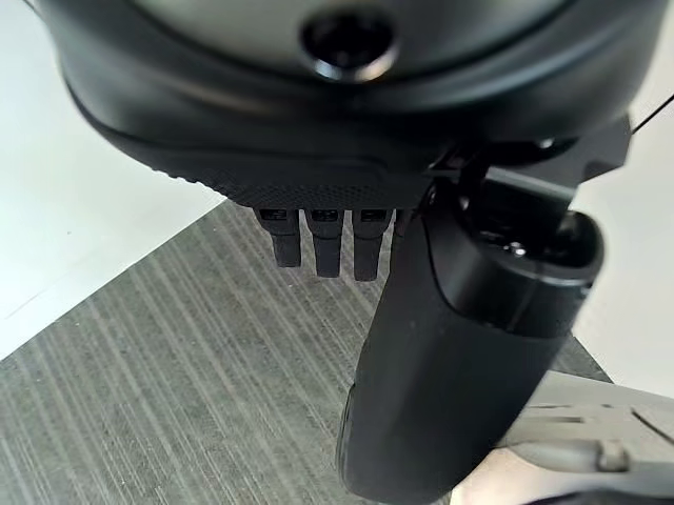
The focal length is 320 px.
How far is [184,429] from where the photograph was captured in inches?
22.86

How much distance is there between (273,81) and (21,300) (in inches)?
31.19

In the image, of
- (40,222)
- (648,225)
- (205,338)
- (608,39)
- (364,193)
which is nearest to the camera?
(608,39)

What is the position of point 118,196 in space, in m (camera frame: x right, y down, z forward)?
(-0.370, -0.110, 0.504)

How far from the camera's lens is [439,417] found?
7.6 centimetres

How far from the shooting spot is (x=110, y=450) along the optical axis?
58.6 cm

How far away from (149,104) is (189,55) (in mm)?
11

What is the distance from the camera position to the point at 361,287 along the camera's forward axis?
0.60 meters

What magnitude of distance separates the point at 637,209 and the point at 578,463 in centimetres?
32.1

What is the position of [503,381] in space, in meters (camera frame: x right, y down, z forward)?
(0.032, 0.024, 0.067)

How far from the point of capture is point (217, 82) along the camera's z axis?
0.155 ft

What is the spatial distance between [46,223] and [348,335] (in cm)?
50.0

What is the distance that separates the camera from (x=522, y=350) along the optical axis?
2.49 inches

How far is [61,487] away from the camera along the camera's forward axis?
583 millimetres

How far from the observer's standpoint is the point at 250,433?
0.57m

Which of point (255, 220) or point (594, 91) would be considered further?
point (255, 220)

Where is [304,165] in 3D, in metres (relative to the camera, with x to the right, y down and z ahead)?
(-0.009, -0.019, 0.061)

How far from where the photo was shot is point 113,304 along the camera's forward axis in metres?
0.63

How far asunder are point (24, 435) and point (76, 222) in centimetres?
45.8

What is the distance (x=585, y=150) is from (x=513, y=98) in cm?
1.9

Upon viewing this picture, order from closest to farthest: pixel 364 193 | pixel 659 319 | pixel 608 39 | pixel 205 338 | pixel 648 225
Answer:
pixel 608 39
pixel 364 193
pixel 648 225
pixel 659 319
pixel 205 338

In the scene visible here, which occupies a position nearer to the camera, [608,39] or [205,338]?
[608,39]
